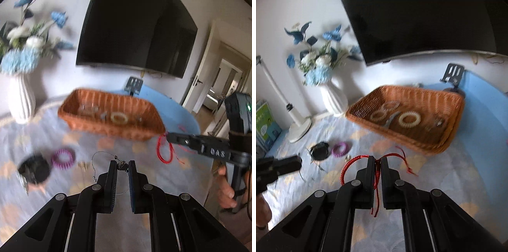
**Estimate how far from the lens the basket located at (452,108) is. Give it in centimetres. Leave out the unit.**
26.8

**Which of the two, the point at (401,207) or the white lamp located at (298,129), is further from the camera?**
white lamp located at (298,129)

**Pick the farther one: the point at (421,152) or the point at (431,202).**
point at (421,152)

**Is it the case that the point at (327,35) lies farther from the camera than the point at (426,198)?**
Yes.

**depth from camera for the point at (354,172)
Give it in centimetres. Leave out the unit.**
25.1

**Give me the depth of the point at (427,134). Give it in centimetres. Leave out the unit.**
25.2

